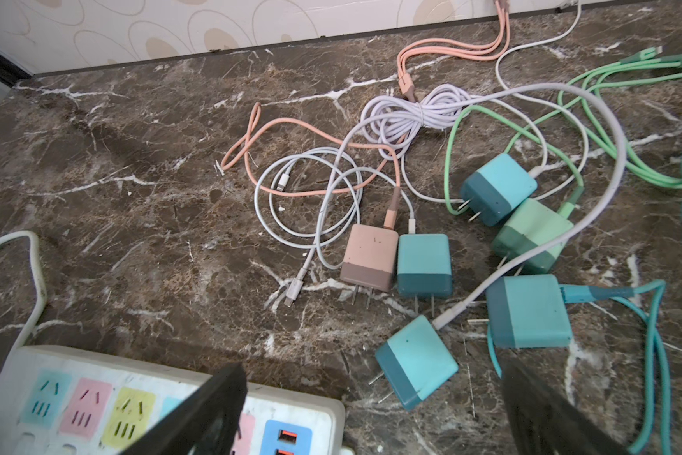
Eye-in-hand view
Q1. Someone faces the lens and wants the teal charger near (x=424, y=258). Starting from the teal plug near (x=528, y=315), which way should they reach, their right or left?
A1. Right

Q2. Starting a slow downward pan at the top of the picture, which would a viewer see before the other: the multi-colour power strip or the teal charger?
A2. The teal charger

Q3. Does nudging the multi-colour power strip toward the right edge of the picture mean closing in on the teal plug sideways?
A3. Yes

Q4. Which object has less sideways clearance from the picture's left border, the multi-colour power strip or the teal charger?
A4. The multi-colour power strip

